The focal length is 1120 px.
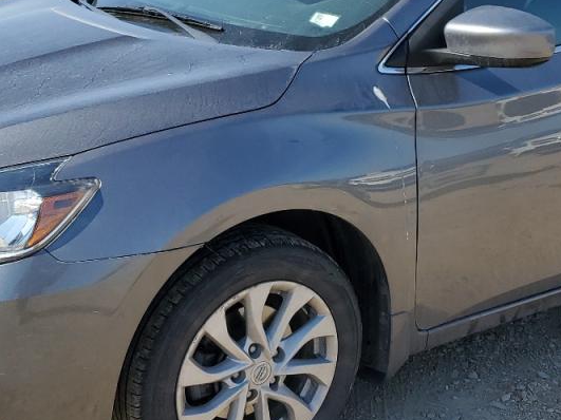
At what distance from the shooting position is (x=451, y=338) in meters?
3.53

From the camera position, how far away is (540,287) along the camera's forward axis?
12.1 ft

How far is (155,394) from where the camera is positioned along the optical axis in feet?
9.54

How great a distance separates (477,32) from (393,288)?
0.78 meters

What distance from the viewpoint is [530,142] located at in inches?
135

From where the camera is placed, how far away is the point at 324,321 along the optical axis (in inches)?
125

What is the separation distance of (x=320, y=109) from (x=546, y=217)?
36.9 inches

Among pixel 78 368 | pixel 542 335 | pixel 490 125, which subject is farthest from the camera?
pixel 542 335

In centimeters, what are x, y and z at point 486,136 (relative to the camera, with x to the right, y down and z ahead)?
(62, -22, 333)

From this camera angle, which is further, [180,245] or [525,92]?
[525,92]

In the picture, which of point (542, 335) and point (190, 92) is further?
point (542, 335)

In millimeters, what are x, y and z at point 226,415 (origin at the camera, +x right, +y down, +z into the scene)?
(-147, 563, 3102)

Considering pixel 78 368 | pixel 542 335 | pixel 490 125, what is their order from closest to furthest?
pixel 78 368 < pixel 490 125 < pixel 542 335

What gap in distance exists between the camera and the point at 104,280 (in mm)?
2726

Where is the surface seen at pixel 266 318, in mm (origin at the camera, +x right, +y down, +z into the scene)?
(-37, 298, 3102)

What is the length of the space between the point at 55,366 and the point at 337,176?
90 centimetres

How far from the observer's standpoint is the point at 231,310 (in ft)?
9.94

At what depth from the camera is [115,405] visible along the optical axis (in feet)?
9.66

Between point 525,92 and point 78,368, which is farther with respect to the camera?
point 525,92

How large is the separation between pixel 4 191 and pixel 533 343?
7.20 feet

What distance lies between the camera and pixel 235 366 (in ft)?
9.96

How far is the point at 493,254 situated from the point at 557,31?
765 millimetres

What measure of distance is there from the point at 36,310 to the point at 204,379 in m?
0.53
